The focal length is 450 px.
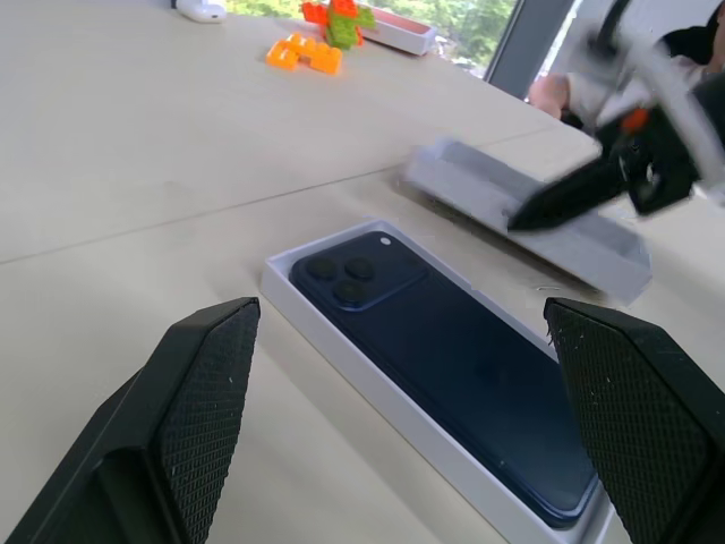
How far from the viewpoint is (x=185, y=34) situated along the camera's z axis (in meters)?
0.460

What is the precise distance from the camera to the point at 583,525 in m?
0.155

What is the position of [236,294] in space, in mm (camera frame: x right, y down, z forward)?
(-60, 9, 206)

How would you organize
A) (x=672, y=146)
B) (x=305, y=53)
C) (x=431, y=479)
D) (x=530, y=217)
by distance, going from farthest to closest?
1. (x=305, y=53)
2. (x=530, y=217)
3. (x=672, y=146)
4. (x=431, y=479)

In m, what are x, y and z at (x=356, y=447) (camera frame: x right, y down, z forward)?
(-0.003, 0.064, 0.165)

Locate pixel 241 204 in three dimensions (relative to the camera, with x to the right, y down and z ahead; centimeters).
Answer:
(-7.3, -4.2, 26.1)

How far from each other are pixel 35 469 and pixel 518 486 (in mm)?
154

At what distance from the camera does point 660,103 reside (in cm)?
21.5

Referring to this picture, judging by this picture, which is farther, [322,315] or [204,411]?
[322,315]

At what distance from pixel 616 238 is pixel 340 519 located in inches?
11.25

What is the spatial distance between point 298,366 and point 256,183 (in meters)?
0.142

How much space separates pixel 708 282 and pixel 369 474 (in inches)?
13.85

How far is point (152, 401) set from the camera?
0.201 ft

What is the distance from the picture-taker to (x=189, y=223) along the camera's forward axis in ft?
0.767

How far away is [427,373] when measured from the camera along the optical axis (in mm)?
184

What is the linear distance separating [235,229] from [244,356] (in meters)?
0.162

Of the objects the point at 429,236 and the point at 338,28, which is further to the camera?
the point at 338,28

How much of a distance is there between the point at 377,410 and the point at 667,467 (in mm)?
126

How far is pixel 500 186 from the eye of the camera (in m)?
0.359

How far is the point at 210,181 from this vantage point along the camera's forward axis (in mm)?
269

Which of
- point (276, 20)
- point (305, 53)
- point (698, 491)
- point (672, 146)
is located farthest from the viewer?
point (276, 20)

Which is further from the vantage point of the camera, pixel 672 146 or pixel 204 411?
pixel 672 146

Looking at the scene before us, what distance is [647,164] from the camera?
230mm
